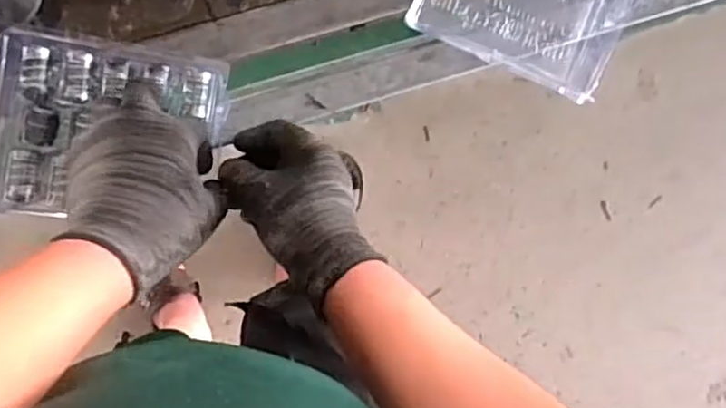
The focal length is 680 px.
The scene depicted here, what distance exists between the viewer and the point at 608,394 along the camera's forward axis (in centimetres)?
157.7

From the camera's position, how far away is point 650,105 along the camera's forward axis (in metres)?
1.546

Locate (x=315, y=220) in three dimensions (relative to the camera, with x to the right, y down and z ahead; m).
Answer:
(-0.033, 0.011, 0.466)

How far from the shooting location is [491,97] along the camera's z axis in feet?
4.732

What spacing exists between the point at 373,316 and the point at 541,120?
113.9 cm

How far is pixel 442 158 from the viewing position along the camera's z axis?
143.6 cm

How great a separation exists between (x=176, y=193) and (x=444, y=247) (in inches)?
41.94

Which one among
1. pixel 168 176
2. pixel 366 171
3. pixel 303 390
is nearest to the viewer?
pixel 303 390

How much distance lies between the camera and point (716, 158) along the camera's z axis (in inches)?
63.42

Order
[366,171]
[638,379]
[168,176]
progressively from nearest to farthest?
[168,176], [366,171], [638,379]

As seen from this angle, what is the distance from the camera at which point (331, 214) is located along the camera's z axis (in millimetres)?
470

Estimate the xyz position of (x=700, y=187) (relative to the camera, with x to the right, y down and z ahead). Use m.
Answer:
(0.757, -0.041, 1.592)

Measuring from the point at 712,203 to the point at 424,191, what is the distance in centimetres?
68.7

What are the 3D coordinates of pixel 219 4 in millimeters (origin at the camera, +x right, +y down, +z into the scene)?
(-118, -165, 547)

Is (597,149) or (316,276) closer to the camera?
(316,276)

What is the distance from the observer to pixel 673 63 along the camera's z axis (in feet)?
5.067

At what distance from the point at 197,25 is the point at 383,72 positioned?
6.34 inches

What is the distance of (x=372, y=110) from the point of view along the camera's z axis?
1.384 metres

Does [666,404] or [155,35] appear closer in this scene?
[155,35]

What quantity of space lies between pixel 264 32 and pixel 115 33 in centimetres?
12.0

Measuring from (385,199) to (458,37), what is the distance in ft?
2.840

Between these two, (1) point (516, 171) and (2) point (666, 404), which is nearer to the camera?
(1) point (516, 171)

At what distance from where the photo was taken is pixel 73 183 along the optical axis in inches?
17.42
